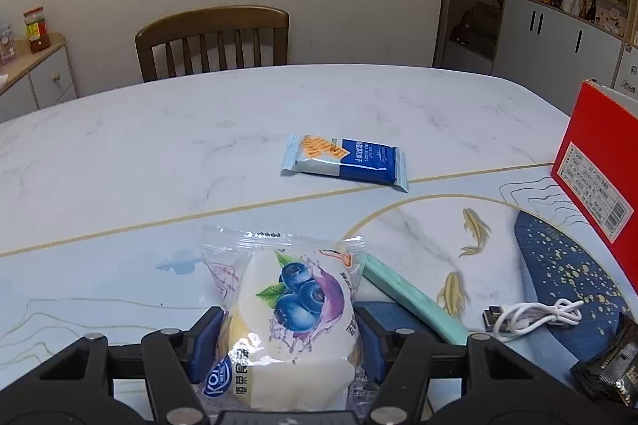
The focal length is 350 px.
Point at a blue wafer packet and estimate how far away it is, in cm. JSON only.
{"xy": [348, 159], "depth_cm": 25.2}
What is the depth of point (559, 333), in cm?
15.4
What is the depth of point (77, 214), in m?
0.23
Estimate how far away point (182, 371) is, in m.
0.08
